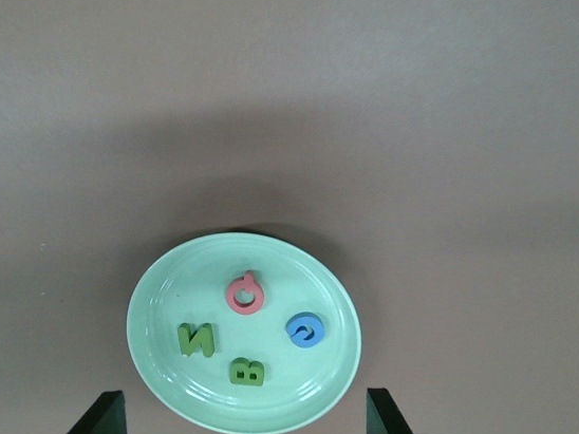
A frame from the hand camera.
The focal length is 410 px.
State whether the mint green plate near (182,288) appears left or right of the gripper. left
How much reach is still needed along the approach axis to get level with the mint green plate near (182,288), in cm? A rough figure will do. 19 centimeters
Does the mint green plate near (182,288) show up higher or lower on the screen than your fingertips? higher
